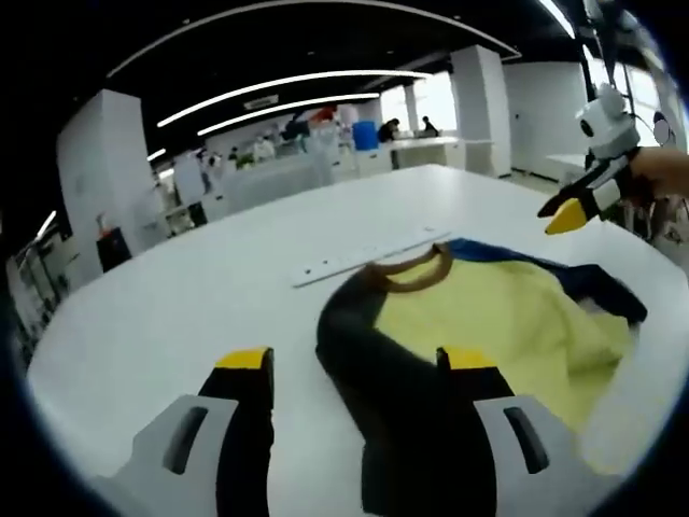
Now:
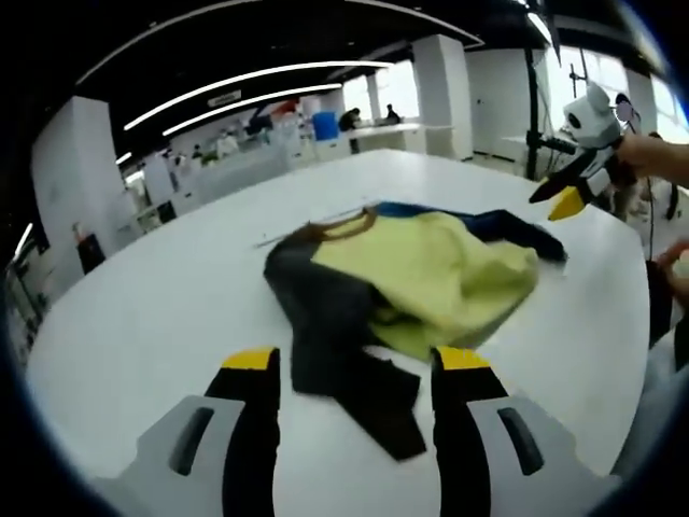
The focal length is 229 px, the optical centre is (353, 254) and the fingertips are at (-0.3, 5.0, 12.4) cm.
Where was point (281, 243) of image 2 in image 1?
[337, 295]
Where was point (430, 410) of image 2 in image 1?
out of view
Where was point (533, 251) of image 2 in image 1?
[625, 321]
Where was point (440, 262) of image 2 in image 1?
[541, 335]
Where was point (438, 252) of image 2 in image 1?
[537, 321]
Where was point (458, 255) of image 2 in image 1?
[563, 331]
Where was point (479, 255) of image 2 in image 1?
[585, 332]
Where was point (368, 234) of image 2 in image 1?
[446, 284]
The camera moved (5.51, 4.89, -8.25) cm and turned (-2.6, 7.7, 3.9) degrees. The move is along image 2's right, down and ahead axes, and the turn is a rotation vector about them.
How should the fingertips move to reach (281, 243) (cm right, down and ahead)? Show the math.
In image 1: (337, 295)
Lens distortion: small
Without the rotation = (337, 295) rotated by (2.6, -7.7, -3.9) degrees = (308, 287)
Disparity in y = 287 - 243 = 44 px
Pixels from centre = 287 - 254 = 33 px
Depth = (focal length * move down - pixels from centre * move ahead) / disparity = (229 * 4.89 - 33 * (-8.25)) / 44 = (1119.81 - (-272.25)) / 44 = 1392.06 / 44 = 31.6 cm
Right of the camera ≈ -10.4 cm
Down from the camera ≈ -1.5 cm
Offset = (right, down, depth) - fingertips = (-10.4, -1.5, 31.6) - (-0.3, 5.0, 12.4) = (-10.1, -6.5, 19.2) cm
Is that point where the fingertips would close? no
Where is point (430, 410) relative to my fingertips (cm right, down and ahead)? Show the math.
In image 1: out of view, so can't triangulate
Estimated depth ≈ 13.6 cm
Right of the camera ≈ 5.7 cm
Down from the camera ≈ 11.7 cm
Offset = (right, down, depth) - fingertips = (5.7, 11.7, 13.6) - (-0.3, 5.0, 12.4) = (6.0, 6.7, 1.2) cm
Is that point where the fingertips would close? no
